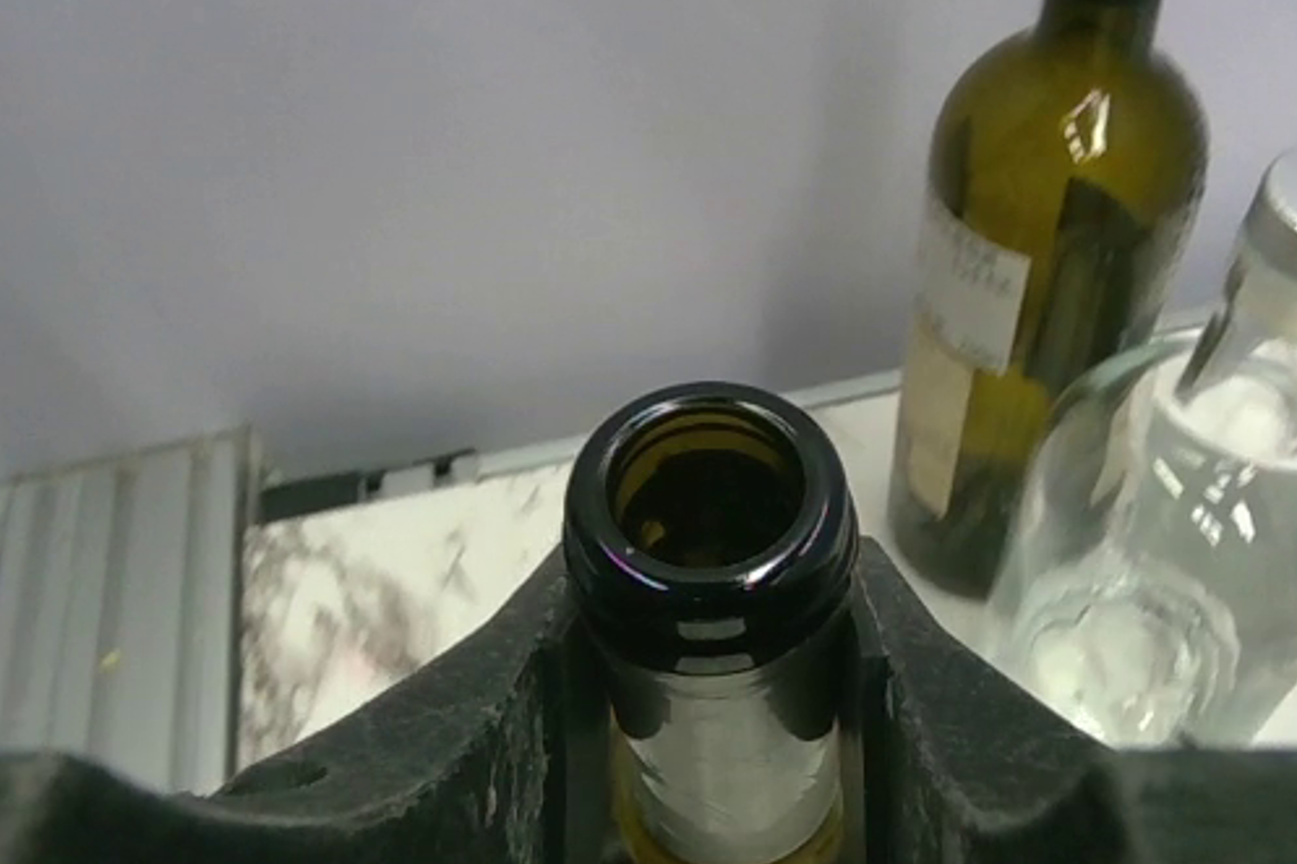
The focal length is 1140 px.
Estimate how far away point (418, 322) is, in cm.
45.4
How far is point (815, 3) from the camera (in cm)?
39.2
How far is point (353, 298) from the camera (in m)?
0.44
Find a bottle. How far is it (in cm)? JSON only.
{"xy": [1071, 126], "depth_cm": 27.8}
